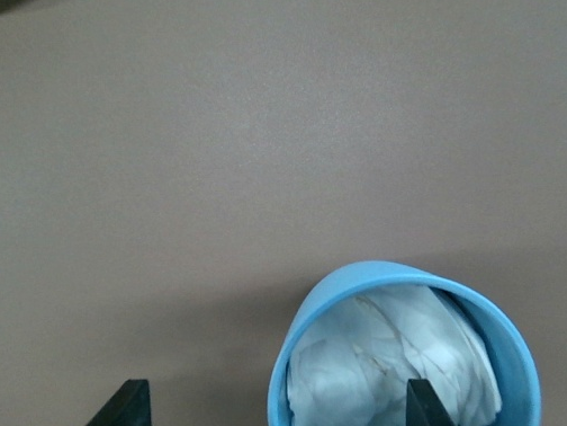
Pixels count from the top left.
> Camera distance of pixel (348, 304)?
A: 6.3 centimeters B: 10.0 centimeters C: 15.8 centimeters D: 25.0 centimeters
C
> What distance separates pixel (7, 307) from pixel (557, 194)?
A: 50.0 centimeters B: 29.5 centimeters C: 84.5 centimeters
B
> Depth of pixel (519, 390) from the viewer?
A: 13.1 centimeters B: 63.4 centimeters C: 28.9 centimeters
A
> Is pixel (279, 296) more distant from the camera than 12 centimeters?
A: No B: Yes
B
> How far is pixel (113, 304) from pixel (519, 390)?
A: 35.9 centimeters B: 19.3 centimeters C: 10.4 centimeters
B
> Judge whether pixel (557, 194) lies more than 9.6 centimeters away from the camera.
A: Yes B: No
A
